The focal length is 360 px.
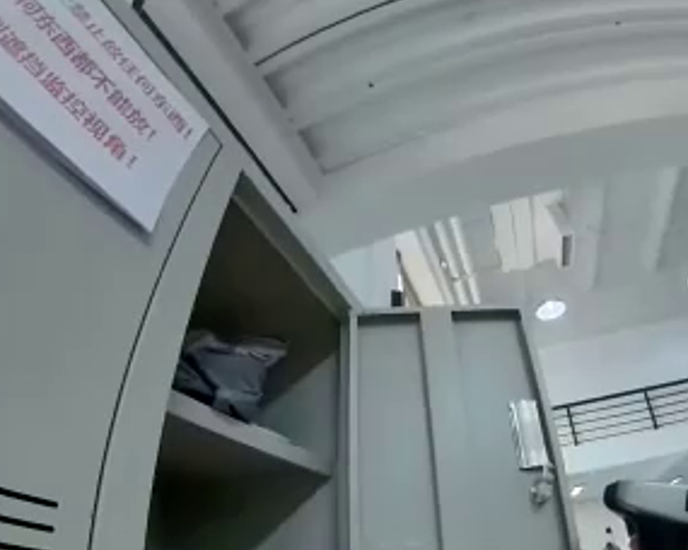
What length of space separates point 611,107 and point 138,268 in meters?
1.507

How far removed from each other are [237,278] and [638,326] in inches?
301.62

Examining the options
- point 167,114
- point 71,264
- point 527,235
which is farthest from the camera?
point 527,235

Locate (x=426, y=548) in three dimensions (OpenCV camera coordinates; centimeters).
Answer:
(8.3, 28.6, 30.5)

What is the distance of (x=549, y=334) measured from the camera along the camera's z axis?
20.278 feet

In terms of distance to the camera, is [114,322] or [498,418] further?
[498,418]

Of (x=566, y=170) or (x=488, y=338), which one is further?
(x=566, y=170)

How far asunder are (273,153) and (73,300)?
123.7cm

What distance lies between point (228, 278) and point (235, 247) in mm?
55

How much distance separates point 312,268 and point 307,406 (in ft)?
0.631

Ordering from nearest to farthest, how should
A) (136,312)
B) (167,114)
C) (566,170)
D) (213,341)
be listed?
(136,312) → (167,114) → (213,341) → (566,170)

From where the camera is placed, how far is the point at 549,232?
4796mm

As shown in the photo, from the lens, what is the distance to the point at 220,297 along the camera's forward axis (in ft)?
1.652

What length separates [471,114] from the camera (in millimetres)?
1384

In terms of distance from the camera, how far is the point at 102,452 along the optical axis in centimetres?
15.5

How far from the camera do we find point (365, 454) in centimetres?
40.0

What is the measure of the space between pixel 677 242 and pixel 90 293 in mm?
6766

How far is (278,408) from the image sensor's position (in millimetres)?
524

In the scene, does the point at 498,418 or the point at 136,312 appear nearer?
the point at 136,312

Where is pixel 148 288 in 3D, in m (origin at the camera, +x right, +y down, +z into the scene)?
(-0.123, 0.003, 0.227)

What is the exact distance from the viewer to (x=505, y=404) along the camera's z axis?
0.415 metres

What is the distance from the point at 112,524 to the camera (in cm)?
13.8

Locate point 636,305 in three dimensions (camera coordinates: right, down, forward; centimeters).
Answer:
(513.2, 19.8, 540.0)
